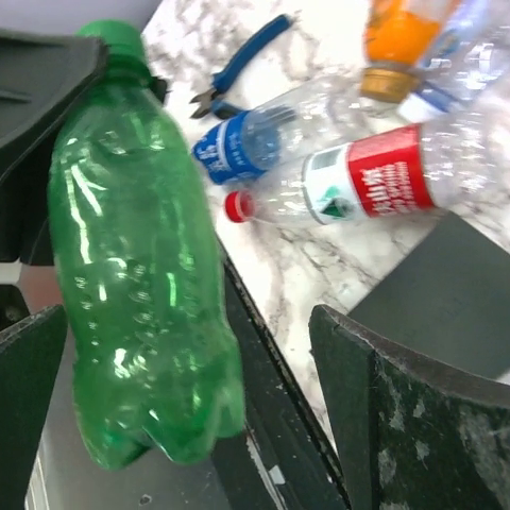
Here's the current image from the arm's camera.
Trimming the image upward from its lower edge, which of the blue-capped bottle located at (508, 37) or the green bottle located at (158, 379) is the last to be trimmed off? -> the blue-capped bottle
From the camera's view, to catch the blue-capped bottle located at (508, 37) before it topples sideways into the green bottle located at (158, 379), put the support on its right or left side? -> left
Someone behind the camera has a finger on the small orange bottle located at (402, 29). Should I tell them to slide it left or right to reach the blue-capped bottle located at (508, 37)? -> right
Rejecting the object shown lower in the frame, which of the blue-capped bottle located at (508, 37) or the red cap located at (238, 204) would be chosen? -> the blue-capped bottle
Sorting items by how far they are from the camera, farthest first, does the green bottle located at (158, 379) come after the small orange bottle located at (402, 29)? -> yes
